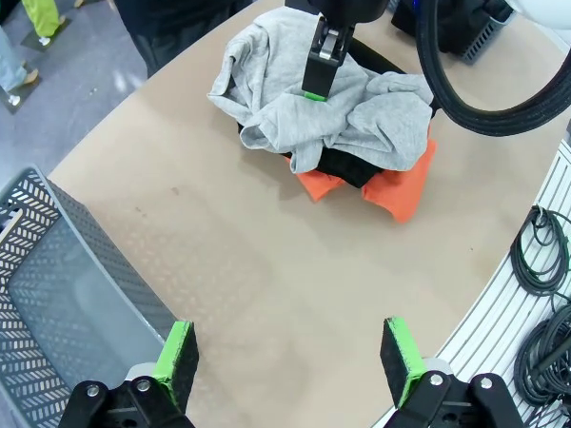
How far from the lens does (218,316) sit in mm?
413

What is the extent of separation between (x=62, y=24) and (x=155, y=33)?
182.1 cm

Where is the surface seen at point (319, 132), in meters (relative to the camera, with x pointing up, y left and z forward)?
(0.087, -0.036, 0.359)

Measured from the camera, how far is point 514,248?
56.8 cm

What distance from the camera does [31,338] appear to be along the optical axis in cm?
38.7

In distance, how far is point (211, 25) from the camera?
0.69 meters

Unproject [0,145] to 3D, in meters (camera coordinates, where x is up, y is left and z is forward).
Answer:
(0.394, 1.625, 1.453)

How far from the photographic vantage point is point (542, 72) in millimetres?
525

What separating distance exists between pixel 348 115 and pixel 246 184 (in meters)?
0.17

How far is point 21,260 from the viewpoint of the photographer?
418 millimetres

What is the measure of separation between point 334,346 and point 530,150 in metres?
0.46

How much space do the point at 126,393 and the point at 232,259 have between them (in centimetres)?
34.3

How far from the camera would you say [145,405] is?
8.2cm

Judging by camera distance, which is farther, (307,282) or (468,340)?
(468,340)

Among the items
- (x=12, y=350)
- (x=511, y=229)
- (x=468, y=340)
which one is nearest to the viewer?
(x=12, y=350)

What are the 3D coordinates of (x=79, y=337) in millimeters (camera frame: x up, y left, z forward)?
(-171, 286, 397)

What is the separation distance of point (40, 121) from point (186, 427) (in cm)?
199.7

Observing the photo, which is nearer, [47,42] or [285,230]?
[285,230]

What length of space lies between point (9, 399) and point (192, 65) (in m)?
0.55

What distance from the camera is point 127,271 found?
1.276 ft

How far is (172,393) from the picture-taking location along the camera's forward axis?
9.5 centimetres

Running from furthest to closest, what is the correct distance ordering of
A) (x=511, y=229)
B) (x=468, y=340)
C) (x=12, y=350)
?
(x=468, y=340), (x=511, y=229), (x=12, y=350)

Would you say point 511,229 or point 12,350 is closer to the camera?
point 12,350
